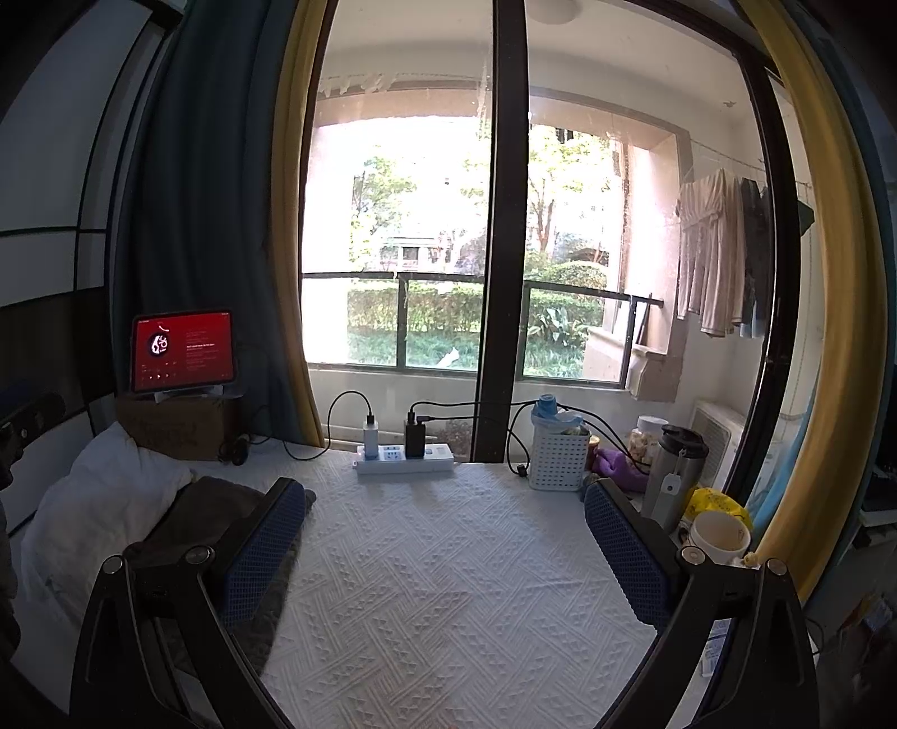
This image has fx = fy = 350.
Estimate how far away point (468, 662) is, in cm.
26.7
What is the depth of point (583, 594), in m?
0.352
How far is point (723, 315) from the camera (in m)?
1.076
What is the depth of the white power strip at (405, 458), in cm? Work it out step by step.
Actual span ~ 19.1 cm
Opposite edges: (353, 460), (452, 457)
Span in pixels = sqrt((452 - 353)**2 + (460 - 457)**2) = 99 px
Distance from the camera = focal length * actual span / span in pixels = 350 * 19.1 / 99 = 67.5 cm
